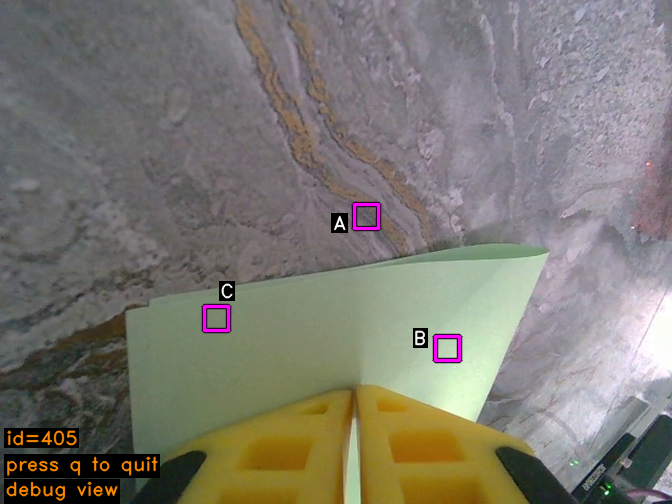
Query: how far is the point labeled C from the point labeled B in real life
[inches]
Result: They're about 2.6in apart.
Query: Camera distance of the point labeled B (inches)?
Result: Somewhere near 4.2in.
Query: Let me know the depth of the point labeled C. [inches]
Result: It's roughly 2.4in from the lens.
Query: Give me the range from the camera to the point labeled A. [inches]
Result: Depth: 2.9in.
